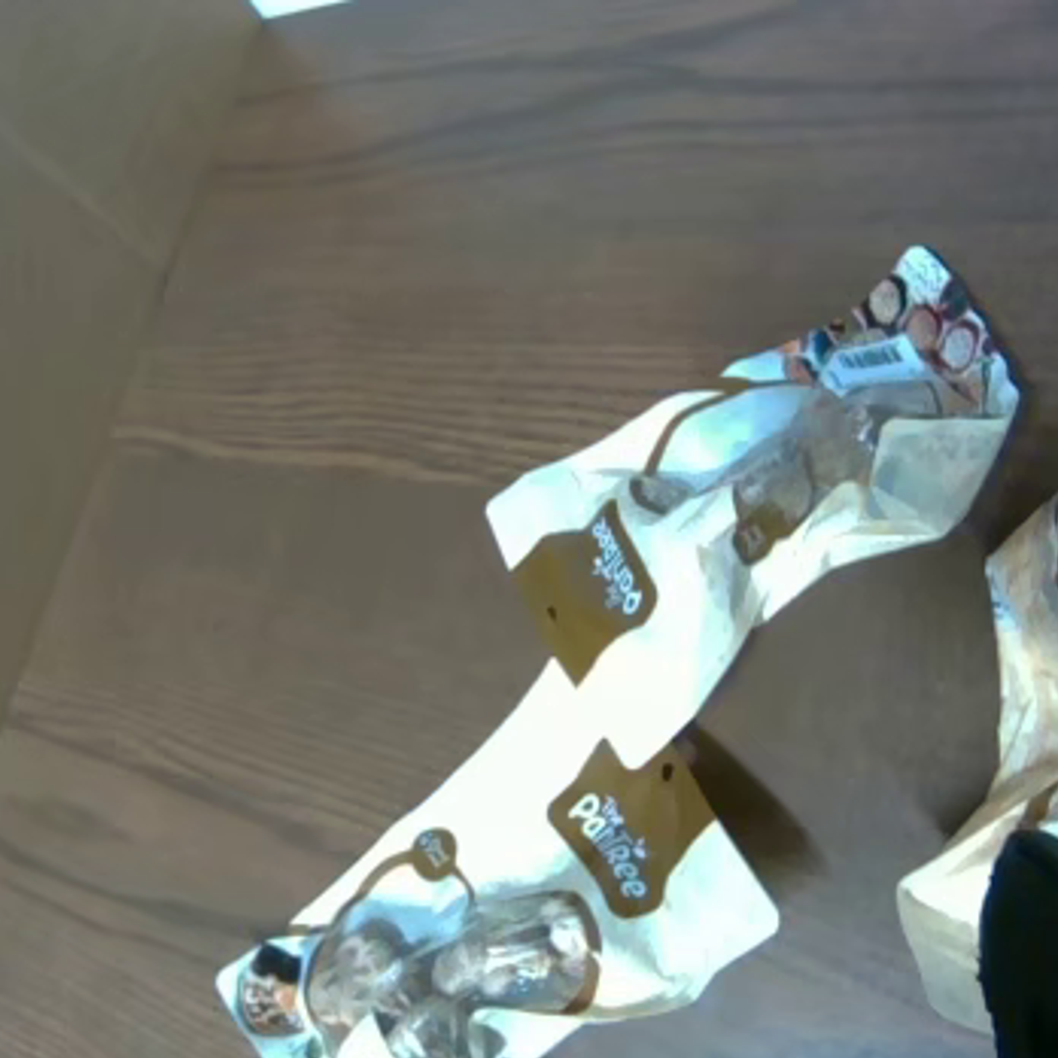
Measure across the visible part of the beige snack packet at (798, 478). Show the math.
Actual span: about 21.1 cm
Edges: (549, 640), (998, 350)
Span in the image = sqrt((998 - 549)^2 + (640 - 350)^2) = 535 px
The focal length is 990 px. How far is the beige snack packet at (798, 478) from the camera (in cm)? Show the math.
Distance = focal length * actual span / span in the image = 990 * 21.1 / 535 = 39.0 cm
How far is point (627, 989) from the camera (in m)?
0.362
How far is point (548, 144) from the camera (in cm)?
56.4
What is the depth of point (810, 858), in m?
0.377
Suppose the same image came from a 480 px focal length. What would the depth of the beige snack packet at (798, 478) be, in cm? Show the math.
Distance = focal length * actual span / span in the image = 480 * 21.1 / 535 = 18.9 cm
